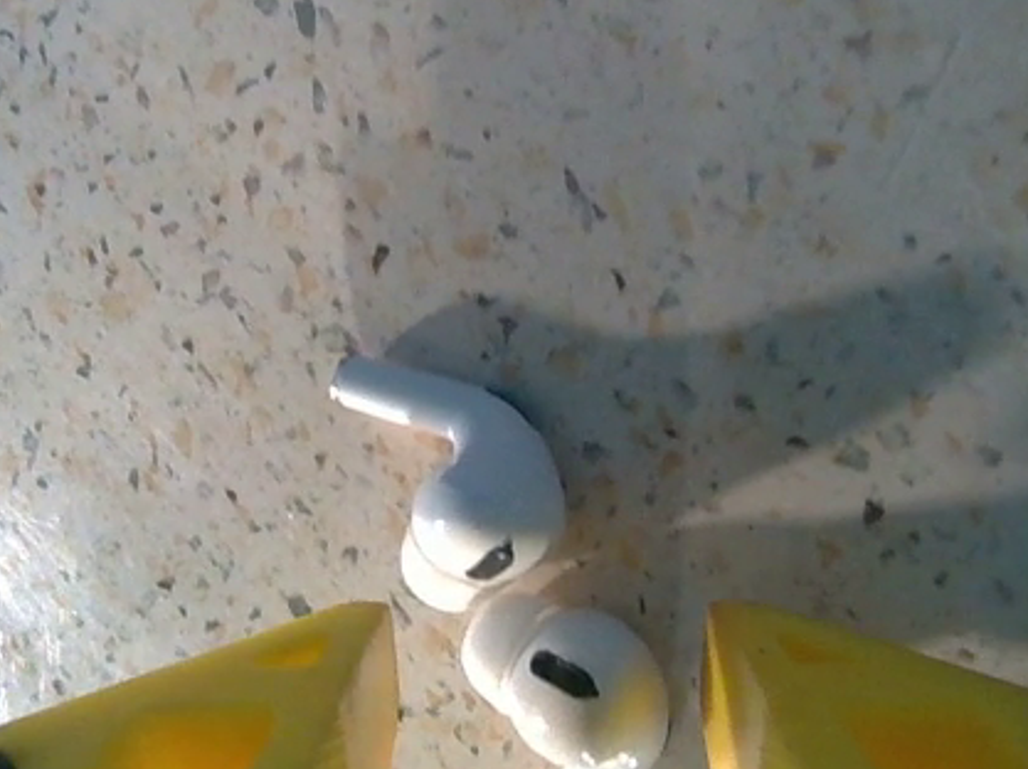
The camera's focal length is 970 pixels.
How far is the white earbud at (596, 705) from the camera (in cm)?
10.1
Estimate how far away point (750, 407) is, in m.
0.097
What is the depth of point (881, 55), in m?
0.087
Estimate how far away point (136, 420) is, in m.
0.133
